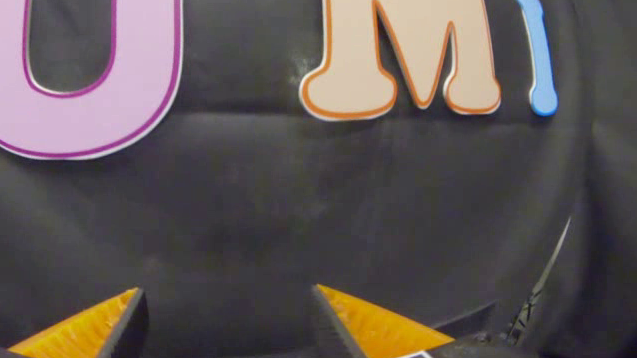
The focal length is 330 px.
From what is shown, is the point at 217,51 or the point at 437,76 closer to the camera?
the point at 217,51

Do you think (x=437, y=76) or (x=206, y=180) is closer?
(x=206, y=180)

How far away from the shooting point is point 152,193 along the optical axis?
0.928ft

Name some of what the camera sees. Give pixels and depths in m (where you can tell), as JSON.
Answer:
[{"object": "black cloth wall", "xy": [223, 207], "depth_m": 0.309}, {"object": "thin pale strip", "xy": [558, 247]}]

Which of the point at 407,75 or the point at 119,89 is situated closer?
the point at 119,89

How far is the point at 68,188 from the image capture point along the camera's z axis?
0.838ft

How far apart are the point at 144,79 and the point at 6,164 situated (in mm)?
193

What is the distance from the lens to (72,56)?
8.67 inches

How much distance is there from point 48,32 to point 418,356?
379 mm

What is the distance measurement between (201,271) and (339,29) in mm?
314

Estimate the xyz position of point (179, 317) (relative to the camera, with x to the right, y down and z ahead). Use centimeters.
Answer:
(-15.4, 19.5, 33.4)

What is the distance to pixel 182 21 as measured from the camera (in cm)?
23.9

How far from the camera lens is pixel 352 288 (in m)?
0.398

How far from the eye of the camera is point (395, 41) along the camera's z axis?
305 millimetres

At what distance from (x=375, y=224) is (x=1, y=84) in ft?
1.474

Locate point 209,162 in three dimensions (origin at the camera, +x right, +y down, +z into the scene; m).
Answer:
(-0.100, -0.017, 0.290)

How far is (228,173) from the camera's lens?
11.78 inches

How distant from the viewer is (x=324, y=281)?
0.378 m
